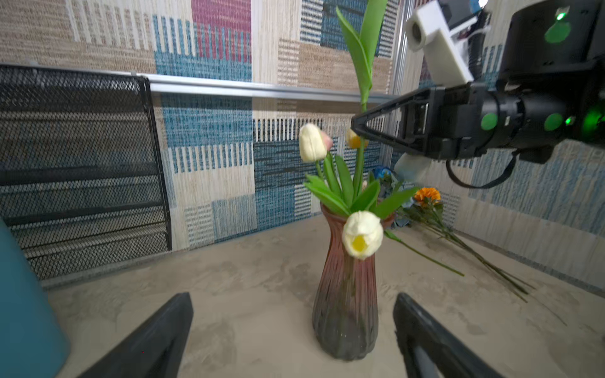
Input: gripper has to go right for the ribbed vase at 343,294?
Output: yes
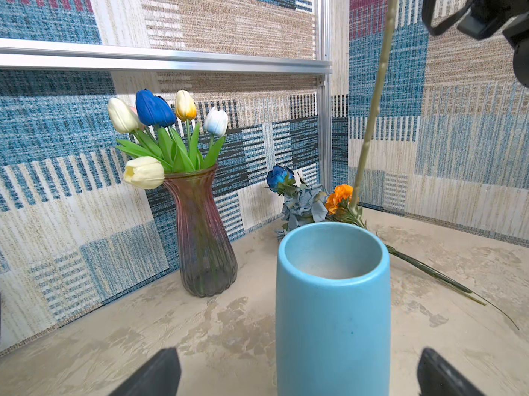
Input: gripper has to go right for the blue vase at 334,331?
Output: yes
